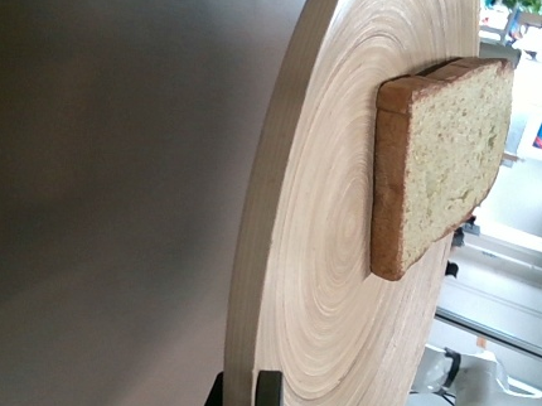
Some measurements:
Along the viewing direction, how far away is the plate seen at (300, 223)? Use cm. 17.4
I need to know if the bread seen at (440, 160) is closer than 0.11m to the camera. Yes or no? No
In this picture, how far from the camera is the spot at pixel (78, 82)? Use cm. 21.8
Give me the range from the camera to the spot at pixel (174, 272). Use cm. 34.9
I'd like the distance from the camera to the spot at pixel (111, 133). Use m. 0.247
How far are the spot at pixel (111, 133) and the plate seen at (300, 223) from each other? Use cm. 12.4
